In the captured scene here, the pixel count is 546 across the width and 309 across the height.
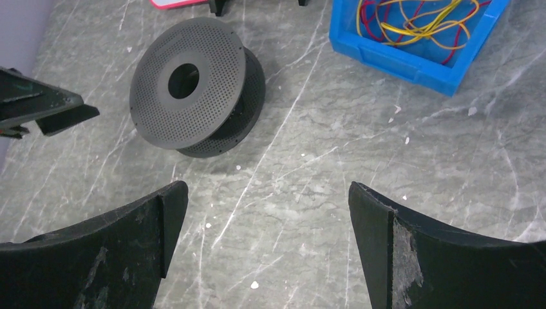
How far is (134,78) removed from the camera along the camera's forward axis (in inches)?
16.95

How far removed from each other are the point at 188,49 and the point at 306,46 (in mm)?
170

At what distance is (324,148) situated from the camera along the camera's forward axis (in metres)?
0.365

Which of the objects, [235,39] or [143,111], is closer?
[235,39]

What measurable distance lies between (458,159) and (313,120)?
0.176 meters

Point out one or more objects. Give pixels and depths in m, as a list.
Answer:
- bin (392, 61): 0.306 m

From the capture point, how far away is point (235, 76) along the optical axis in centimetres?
36.0

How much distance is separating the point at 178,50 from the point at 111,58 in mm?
259

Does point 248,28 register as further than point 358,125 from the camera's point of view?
Yes

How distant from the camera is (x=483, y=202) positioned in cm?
29.1

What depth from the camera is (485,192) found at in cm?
29.2

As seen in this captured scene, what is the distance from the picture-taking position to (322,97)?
381 millimetres

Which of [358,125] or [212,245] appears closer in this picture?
[358,125]

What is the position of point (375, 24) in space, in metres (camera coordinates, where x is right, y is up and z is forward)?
(0.129, 0.171, 0.369)

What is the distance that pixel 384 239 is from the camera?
0.322 ft

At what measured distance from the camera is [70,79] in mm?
610

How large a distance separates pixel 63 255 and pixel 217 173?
0.356 m

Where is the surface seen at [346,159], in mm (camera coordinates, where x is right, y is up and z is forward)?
(86, -9, 352)
